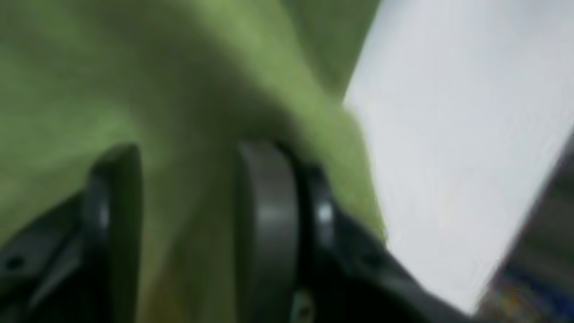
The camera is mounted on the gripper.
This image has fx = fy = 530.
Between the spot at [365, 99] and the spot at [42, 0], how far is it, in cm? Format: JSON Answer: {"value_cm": 10.2}
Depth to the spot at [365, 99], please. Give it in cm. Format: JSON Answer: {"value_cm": 17.8}
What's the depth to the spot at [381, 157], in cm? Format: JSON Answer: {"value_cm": 18.3}
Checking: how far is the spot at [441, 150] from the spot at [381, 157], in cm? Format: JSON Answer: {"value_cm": 2.0}
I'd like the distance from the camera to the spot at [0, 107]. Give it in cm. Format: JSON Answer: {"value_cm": 14.6}
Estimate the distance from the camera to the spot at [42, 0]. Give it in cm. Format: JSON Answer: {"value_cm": 14.3}
